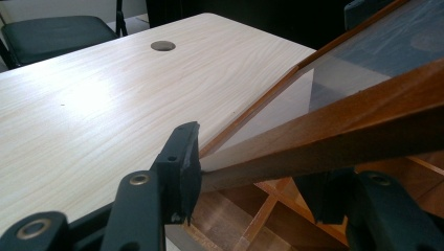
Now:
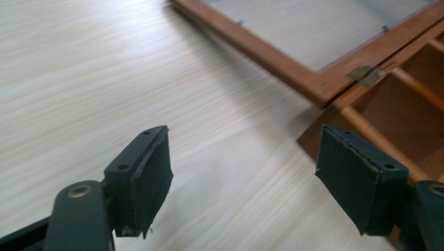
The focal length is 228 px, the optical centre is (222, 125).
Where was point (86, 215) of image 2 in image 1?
on the gripper
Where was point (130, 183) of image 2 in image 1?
on the gripper
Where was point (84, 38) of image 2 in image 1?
out of view
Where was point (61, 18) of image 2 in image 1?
out of view
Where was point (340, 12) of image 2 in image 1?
[218, 100]
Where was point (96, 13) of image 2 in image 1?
out of view
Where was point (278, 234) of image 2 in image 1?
out of view
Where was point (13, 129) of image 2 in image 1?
out of view
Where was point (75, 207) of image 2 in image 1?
on the gripper
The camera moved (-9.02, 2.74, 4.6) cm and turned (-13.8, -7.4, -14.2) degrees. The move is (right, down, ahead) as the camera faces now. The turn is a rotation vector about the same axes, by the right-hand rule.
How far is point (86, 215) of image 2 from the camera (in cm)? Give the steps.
In image 1: it moves with the camera, so can't triangulate
Estimated depth ≈ 5.3 cm
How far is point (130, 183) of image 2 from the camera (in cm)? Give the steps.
In image 1: it moves with the camera, so can't triangulate
Estimated depth ≈ 6.3 cm
